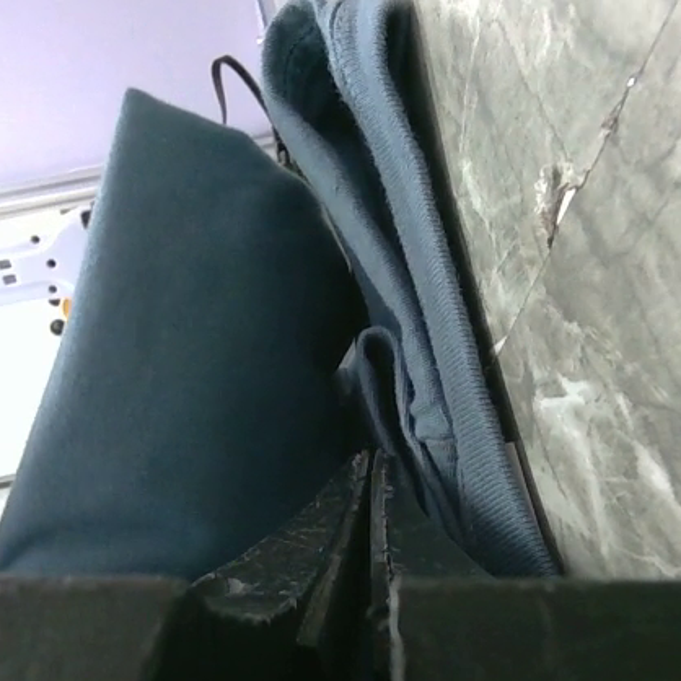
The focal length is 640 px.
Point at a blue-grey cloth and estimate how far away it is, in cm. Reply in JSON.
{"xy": [191, 427], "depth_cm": 13.4}
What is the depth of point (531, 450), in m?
0.10
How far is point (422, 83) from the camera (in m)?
0.12
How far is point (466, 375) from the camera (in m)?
0.11
